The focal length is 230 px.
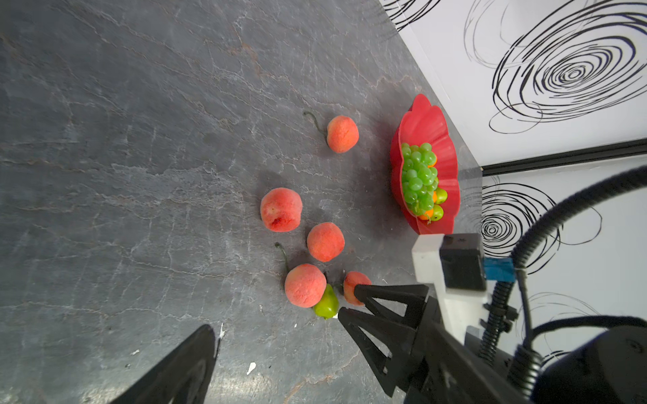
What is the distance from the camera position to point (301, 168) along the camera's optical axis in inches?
10.81

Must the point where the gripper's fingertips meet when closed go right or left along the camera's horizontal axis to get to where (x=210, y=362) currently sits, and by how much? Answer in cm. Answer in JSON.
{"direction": "left", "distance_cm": 4.4}

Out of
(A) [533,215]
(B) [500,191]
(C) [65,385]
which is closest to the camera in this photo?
(C) [65,385]

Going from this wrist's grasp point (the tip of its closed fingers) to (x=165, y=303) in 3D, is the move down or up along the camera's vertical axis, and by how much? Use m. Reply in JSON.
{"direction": "down", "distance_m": 0.021}

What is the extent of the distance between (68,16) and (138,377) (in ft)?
0.78

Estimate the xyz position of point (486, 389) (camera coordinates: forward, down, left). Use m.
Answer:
(0.061, 0.046, -0.044)

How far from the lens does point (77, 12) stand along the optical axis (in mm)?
155

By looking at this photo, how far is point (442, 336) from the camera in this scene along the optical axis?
8.2 centimetres

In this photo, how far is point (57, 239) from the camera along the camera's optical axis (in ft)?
0.47

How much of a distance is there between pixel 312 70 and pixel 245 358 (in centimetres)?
31.7

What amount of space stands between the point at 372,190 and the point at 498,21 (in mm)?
433

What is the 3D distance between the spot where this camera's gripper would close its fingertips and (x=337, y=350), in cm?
23.6

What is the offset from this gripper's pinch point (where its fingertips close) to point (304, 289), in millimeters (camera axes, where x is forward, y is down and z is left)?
(130, 27, 16)

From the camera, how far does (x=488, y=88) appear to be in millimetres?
584

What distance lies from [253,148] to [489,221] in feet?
2.93

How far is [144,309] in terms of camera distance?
0.17m

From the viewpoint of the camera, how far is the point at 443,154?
48.8cm

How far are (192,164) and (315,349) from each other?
23.4 centimetres

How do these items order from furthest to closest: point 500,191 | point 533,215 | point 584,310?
point 500,191, point 533,215, point 584,310

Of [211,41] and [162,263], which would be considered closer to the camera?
[162,263]

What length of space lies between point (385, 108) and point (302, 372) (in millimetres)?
398

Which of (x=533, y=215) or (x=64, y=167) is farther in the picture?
(x=533, y=215)

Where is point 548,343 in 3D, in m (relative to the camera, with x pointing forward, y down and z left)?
(0.612, 0.351, -0.615)

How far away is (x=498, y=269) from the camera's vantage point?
0.15 meters

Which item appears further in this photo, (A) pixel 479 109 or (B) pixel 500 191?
(B) pixel 500 191

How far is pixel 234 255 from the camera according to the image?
0.702ft

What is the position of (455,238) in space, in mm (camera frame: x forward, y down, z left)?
(172, 24, -102)
